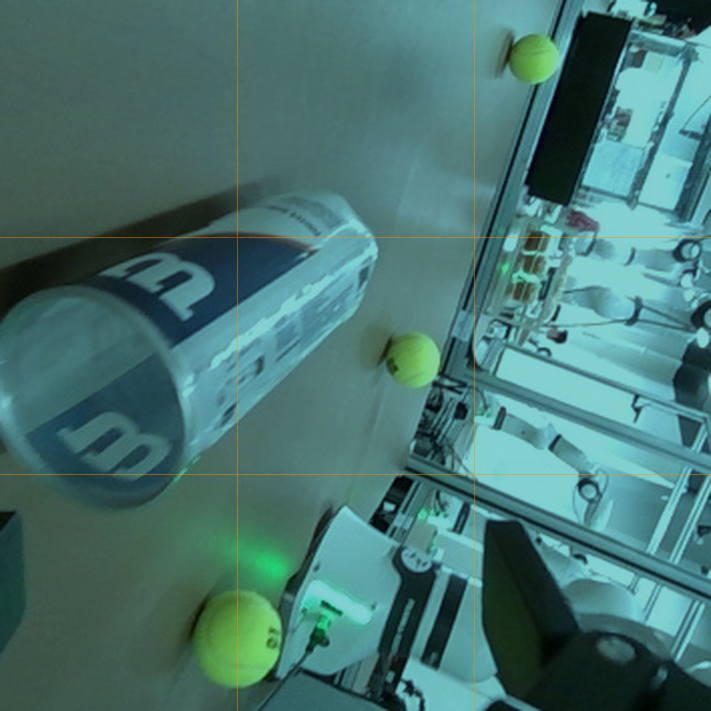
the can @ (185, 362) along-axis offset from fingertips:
82 mm
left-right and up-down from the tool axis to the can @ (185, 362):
27 mm left, then 26 mm up
